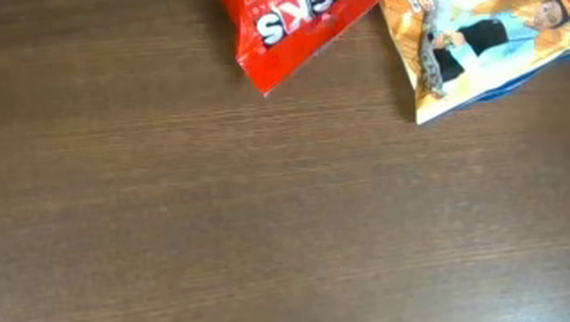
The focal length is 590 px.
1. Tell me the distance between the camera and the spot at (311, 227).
About 355 mm
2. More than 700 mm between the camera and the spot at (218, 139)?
No
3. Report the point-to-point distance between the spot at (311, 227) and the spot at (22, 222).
About 168 mm
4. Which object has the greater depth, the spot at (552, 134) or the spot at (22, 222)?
The spot at (552, 134)
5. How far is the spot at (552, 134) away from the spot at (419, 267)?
About 127 mm
